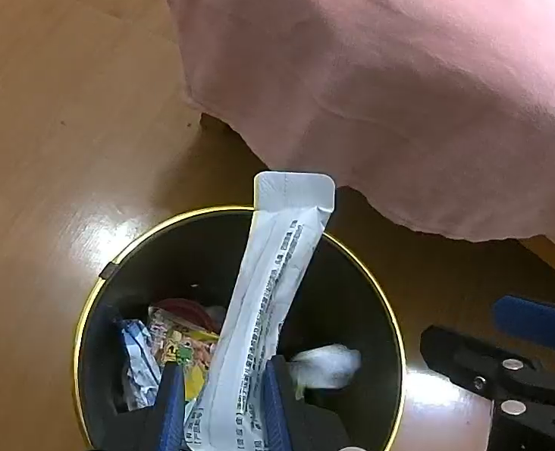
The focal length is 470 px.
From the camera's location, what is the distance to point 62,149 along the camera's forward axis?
545 millimetres

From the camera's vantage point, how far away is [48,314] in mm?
472

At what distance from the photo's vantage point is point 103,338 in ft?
1.027

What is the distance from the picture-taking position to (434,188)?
35.5cm

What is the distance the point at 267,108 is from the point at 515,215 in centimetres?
23.0

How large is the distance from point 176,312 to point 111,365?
0.391 ft

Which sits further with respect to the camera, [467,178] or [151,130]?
[151,130]

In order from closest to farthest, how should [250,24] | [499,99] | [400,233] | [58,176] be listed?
[499,99] < [250,24] < [58,176] < [400,233]

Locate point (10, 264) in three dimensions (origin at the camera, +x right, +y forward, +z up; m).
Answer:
(-0.308, 0.477, -0.042)

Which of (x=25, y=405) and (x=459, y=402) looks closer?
(x=25, y=405)

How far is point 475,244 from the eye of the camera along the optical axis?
0.693 metres

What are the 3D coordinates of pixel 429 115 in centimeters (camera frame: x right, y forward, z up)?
(10.6, 30.6, 7.6)

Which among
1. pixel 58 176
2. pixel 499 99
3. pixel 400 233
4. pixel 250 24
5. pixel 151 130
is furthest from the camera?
pixel 400 233

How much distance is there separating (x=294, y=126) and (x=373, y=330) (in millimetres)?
173

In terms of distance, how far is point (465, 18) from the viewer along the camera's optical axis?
0.258m

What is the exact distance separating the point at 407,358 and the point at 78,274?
43.4cm

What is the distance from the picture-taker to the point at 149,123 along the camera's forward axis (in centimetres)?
59.4

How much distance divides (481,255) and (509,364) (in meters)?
0.621

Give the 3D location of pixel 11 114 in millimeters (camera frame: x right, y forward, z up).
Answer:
(-350, 540, 157)

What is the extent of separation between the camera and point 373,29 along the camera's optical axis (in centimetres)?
27.6

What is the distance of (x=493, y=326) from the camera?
2.144 ft

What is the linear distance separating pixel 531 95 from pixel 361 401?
273mm

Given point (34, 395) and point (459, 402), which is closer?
point (34, 395)
